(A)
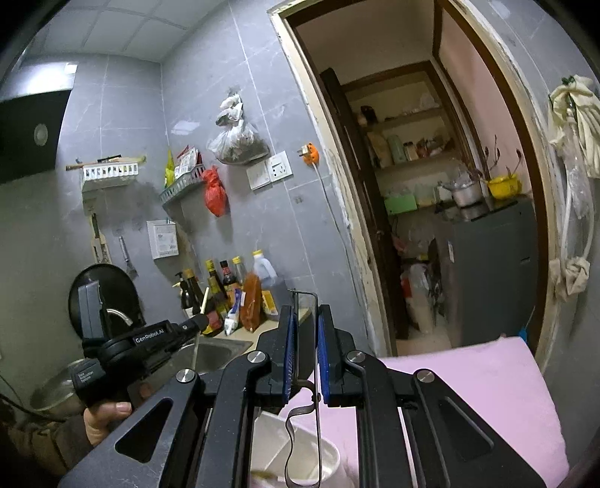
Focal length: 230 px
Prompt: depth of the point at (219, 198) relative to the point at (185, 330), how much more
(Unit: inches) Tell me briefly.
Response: Roughly 23.0 in.

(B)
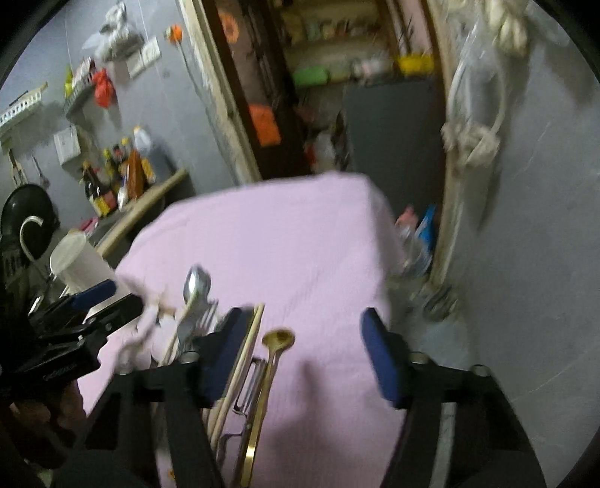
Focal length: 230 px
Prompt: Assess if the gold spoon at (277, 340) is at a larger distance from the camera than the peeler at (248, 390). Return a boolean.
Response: True

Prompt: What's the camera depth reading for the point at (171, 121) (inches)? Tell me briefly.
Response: Its depth is about 24.5 in.

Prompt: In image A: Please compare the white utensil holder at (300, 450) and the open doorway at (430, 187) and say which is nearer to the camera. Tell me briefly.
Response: It looks like the white utensil holder is nearer.

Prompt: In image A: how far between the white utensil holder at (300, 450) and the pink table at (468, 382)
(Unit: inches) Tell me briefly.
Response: Looks like 11.5 in.

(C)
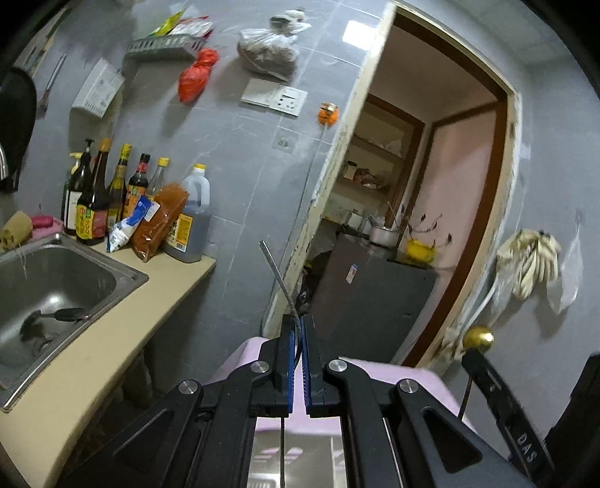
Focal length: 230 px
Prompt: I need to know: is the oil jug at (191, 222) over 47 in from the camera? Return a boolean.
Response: False

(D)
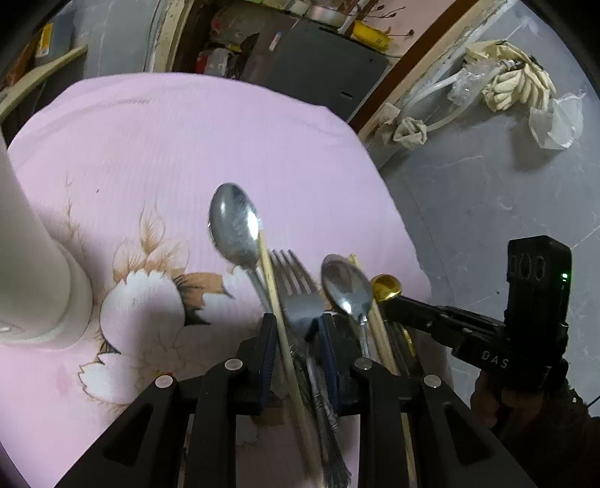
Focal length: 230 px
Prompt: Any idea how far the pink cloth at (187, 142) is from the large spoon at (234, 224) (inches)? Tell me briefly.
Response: I'd say 3.7 in.

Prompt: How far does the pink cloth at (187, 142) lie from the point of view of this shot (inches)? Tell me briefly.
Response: It's about 6.2 in away.

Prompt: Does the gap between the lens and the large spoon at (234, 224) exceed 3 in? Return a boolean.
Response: True

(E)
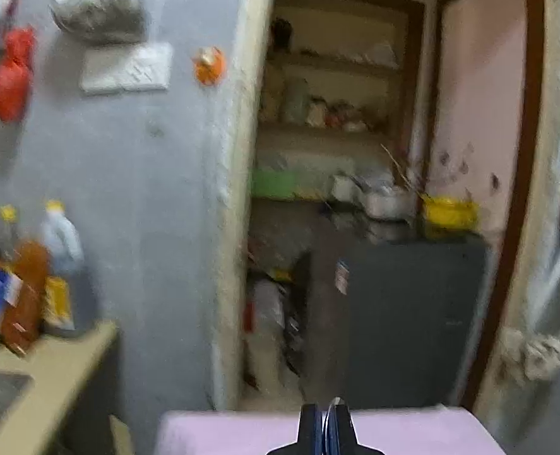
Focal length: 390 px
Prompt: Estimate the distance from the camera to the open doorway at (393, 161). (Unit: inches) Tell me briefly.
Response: 78.0 in or so.

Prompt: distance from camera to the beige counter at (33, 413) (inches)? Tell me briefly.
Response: It's 16.7 in away.

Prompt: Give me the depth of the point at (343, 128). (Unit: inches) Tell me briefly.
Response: Around 78.8 in.

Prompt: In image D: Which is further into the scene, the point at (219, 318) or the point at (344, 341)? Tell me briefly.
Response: The point at (219, 318) is further.

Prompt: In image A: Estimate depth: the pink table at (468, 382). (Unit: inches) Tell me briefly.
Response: It's about 10.4 in away.

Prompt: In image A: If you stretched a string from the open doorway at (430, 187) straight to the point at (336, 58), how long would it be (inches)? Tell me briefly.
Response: Approximately 54.9 in.

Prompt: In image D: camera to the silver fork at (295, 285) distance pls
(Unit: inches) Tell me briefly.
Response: Looks like 6.0 in.

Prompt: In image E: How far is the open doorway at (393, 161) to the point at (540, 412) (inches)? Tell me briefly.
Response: Straight line: 57.5 in.

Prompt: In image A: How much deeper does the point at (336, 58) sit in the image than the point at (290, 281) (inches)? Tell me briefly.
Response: Around 24.6 in, I think.

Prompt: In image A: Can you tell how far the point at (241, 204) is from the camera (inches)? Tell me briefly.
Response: 33.0 in, roughly.

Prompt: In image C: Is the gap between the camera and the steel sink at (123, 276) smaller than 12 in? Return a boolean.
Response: False

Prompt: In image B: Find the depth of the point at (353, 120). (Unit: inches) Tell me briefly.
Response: That's 33.7 in.

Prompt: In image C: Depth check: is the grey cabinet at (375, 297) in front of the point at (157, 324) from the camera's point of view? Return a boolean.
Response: False

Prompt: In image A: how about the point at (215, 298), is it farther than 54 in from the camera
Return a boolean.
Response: False

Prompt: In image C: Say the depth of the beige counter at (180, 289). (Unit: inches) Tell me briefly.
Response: 17.2 in from the camera.

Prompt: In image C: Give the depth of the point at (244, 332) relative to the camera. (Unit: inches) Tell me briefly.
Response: About 29.0 in from the camera.

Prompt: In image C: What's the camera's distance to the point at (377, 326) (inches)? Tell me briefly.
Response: 46.7 in.

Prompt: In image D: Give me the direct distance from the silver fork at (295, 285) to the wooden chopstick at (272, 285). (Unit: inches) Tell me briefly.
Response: Close to 0.8 in.

